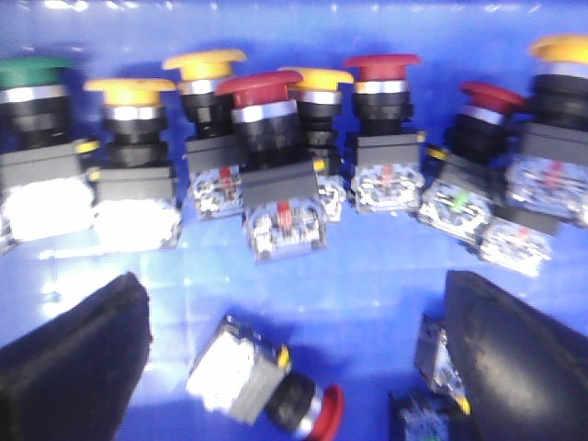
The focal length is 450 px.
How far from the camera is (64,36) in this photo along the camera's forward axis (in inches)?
8.55

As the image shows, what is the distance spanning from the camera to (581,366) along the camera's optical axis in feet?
0.231

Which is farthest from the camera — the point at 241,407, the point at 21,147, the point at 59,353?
the point at 241,407

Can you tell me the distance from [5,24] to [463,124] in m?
0.225

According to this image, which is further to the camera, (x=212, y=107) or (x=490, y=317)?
(x=212, y=107)

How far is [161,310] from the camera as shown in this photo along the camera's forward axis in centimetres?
24.4

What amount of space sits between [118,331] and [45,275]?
162mm

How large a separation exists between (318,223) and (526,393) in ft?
0.374

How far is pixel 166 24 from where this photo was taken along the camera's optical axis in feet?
0.733

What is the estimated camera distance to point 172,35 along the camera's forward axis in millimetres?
224

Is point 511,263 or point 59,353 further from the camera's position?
point 511,263

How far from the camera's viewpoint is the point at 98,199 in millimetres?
204

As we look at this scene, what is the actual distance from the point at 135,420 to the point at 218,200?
134 millimetres

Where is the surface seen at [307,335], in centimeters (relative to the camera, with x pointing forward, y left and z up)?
(25.9, -0.7, -7.6)

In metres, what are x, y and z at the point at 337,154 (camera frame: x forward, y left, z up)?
(0.224, -0.021, 0.023)

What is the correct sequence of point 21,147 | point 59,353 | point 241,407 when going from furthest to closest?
point 241,407, point 21,147, point 59,353

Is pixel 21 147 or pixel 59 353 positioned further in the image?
pixel 21 147

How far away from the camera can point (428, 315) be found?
0.268 m

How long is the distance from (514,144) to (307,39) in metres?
0.113

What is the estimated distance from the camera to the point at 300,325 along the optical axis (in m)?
0.258

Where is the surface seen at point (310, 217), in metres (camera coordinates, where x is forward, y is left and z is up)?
(0.188, -0.007, -0.006)

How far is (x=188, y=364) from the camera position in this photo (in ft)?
0.817

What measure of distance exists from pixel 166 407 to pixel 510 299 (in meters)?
0.213
